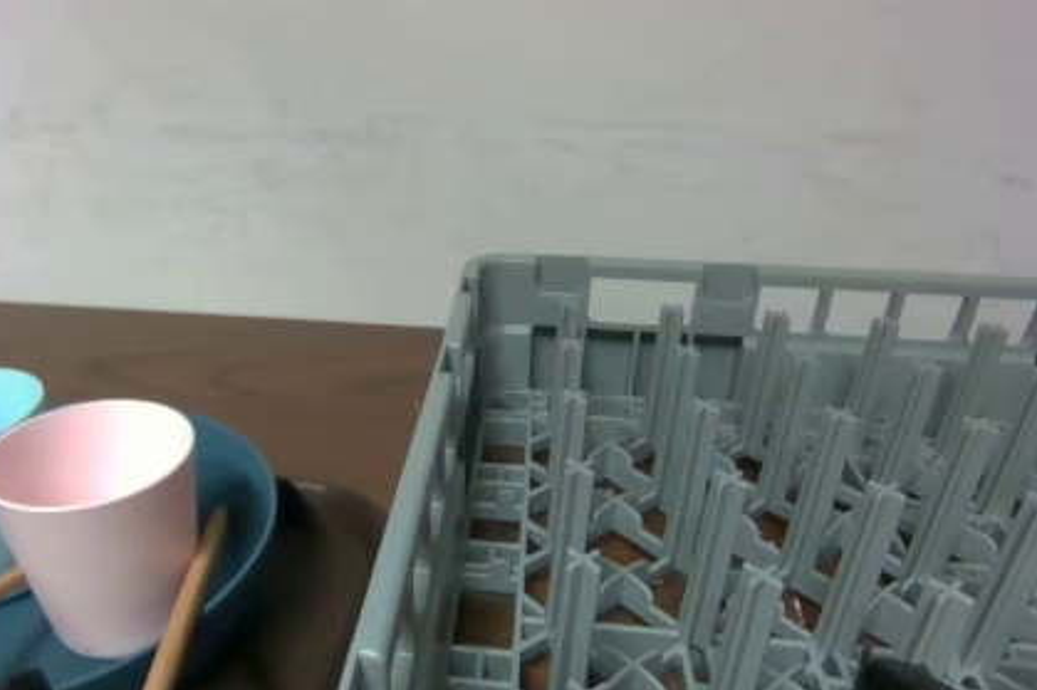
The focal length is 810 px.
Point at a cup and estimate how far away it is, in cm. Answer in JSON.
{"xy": [90, 471], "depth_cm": 32.8}
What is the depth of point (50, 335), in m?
0.612
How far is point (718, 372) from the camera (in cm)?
46.0
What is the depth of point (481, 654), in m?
0.310
